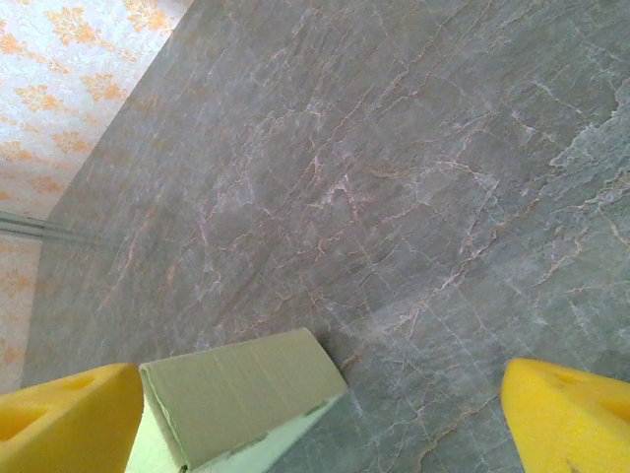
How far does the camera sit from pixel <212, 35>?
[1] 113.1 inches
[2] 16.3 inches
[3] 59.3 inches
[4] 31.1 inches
2

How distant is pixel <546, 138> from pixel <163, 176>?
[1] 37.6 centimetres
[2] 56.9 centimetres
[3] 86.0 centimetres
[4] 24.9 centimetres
1

